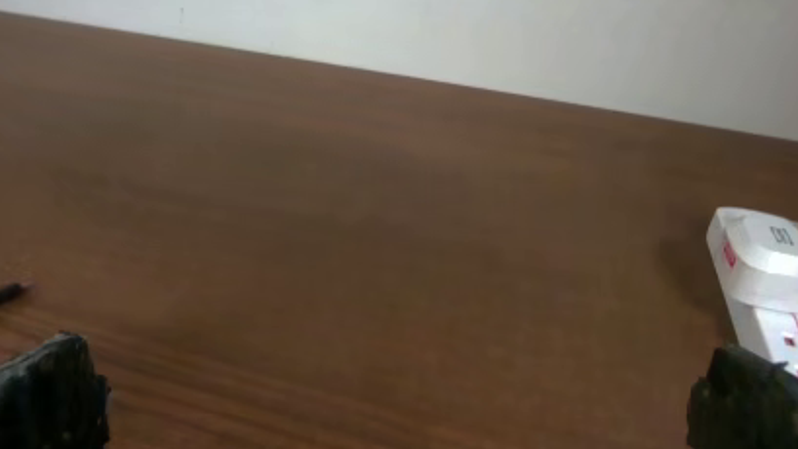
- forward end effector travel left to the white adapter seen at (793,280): 8 in.
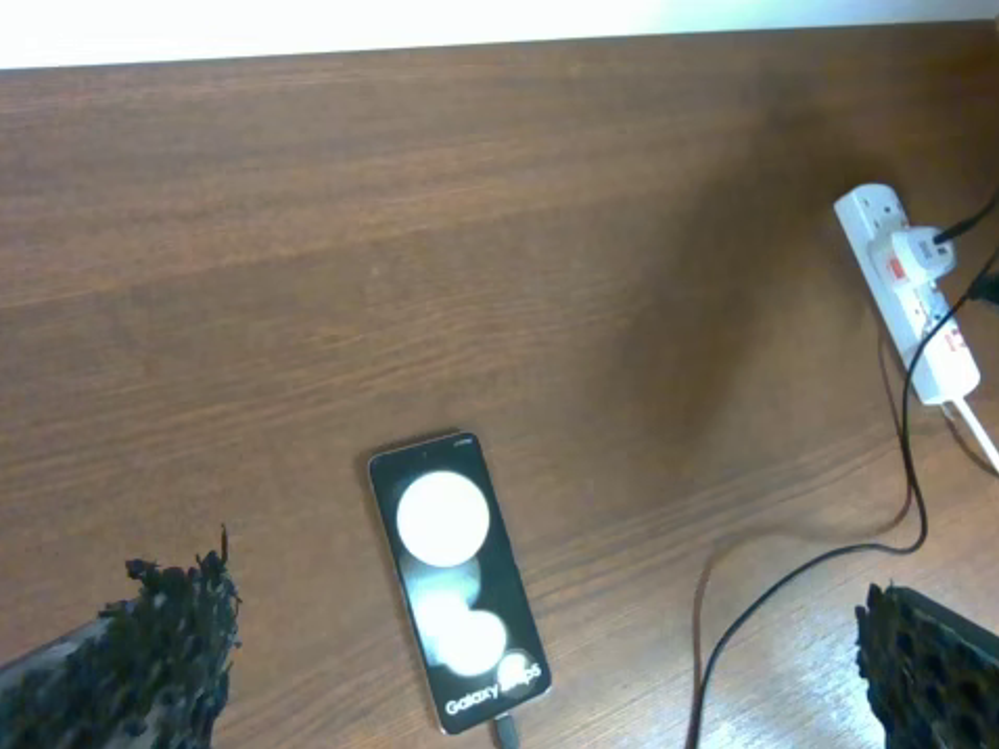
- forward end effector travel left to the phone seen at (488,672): 8 in.
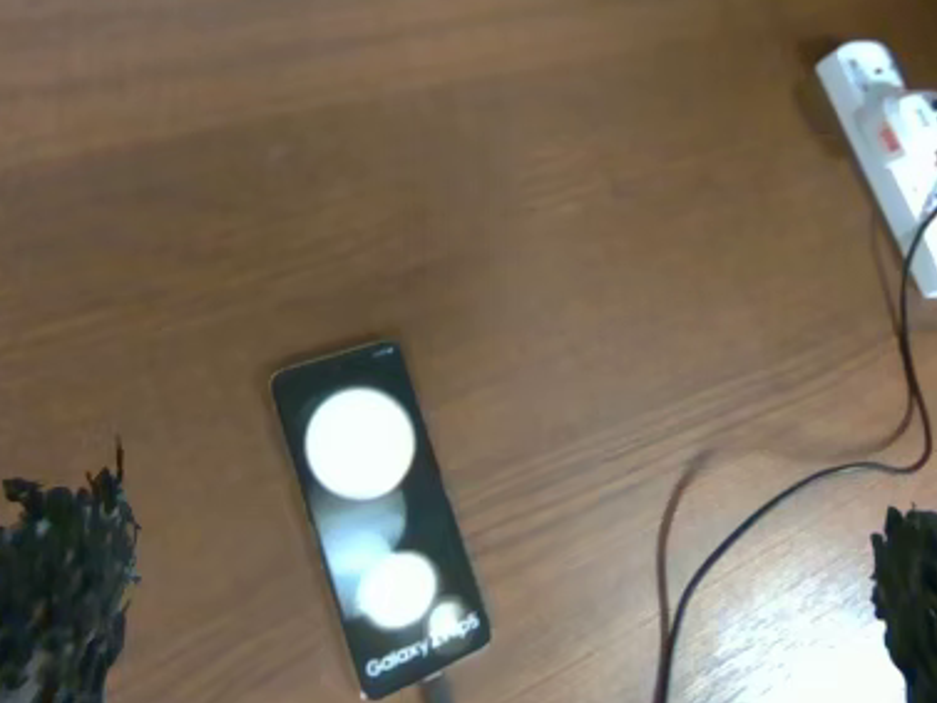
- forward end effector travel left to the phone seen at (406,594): 8 in.
